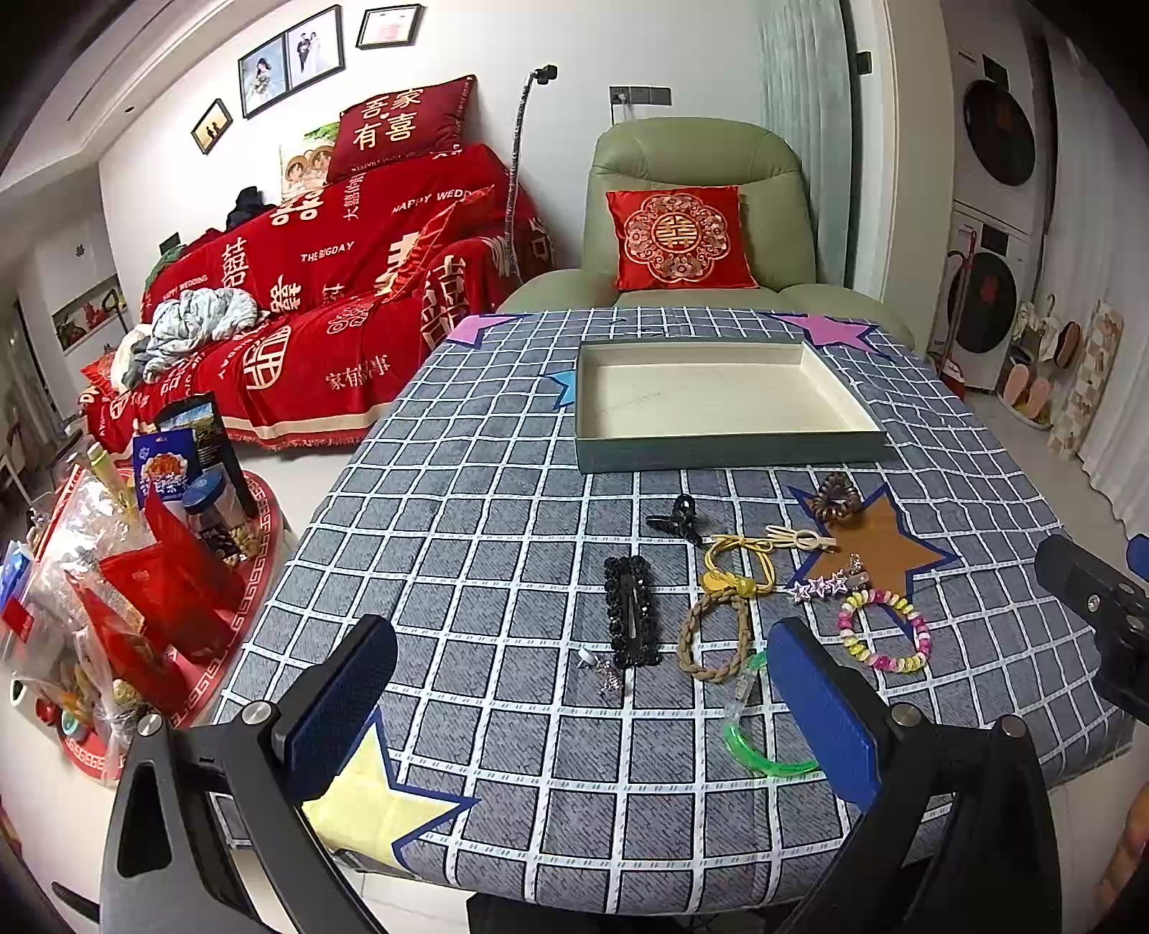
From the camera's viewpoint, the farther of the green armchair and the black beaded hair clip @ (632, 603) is the green armchair.
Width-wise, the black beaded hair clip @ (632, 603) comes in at 3.1 centimeters.
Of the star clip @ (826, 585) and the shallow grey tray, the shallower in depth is the star clip.
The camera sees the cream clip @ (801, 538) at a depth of 29.5 centimeters.
